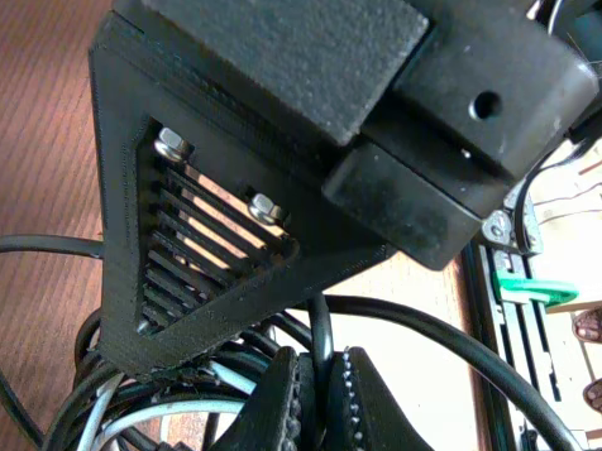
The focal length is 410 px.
Operator: What depth does the camera see the point at x=412, y=379 at?
Robot: Somewhere near 0.260 m.
Operator: depth from camera for the point at x=32, y=167
Robot: Approximately 0.223 m.
Operator: distance from camera to the point at x=477, y=268?
Robot: Depth: 0.305 m.
Operator: Find the real distance, not the image one, between the point at x=553, y=243 and the point at x=24, y=60.
Robot: About 1.980 m.
Operator: distance from camera to the point at x=553, y=243?
Robot: The point at x=553, y=243 sits about 1.749 m away.
